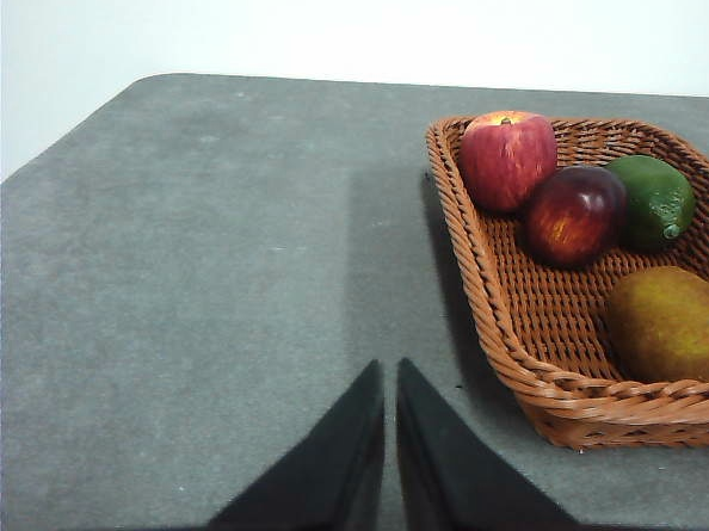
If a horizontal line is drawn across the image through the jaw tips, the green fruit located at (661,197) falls above it.
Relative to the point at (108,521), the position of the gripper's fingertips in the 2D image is higher.
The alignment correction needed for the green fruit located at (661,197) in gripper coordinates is 169 mm to the right and 21 mm down.
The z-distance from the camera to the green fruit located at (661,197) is 343 mm.
